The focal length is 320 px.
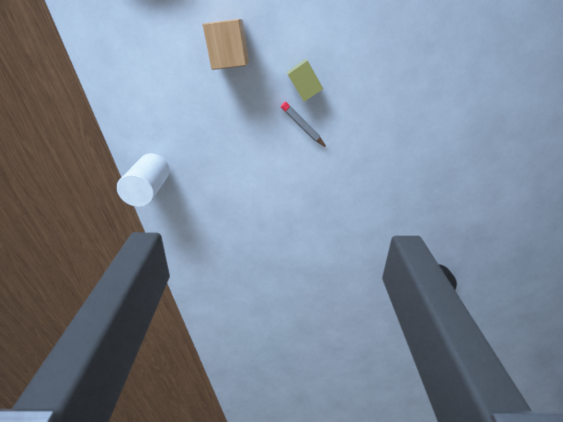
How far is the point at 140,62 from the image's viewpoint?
0.393 metres

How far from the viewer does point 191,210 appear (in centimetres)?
49.8

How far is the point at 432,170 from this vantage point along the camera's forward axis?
0.478 m

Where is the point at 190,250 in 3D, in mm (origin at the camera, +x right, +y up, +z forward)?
(-151, -65, 535)

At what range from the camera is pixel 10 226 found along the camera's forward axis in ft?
5.007

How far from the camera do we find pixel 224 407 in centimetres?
76.5

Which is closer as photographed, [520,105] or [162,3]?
[162,3]

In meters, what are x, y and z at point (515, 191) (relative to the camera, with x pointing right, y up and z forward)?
(0.361, 0.031, 0.499)

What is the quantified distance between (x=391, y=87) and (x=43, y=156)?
148.6 cm

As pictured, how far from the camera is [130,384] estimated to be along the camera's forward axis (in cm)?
216.1

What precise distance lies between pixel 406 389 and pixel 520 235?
17.44 inches

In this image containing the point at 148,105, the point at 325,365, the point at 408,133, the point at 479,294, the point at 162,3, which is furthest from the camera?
the point at 325,365

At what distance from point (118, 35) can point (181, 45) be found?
7.3 centimetres

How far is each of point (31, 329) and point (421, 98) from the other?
2.336 meters

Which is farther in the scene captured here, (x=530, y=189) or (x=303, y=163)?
(x=530, y=189)

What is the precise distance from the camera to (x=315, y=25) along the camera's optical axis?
38.0 centimetres

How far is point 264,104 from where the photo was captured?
1.386 ft
